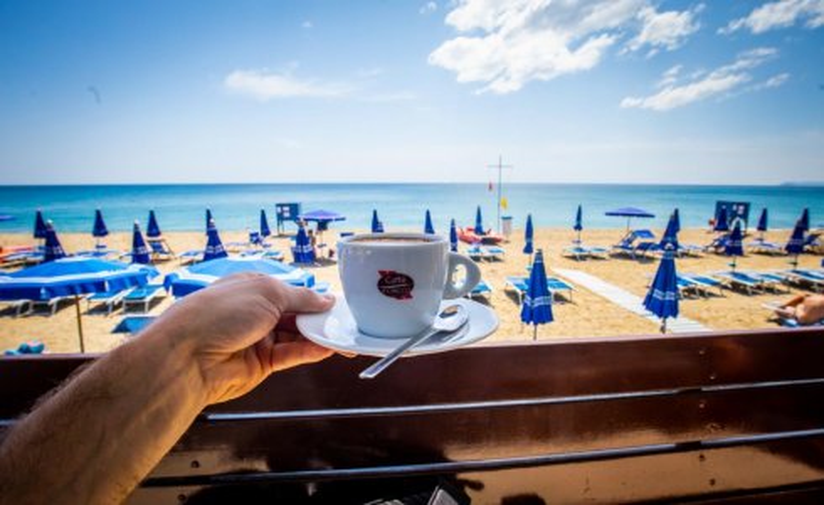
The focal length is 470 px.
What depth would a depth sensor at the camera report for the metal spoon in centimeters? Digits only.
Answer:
36.1
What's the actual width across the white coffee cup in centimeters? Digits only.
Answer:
8.1
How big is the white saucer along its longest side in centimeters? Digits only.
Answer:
14.6
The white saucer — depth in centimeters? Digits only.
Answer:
33.1
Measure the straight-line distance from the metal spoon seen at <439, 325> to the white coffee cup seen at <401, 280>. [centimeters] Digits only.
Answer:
4.6
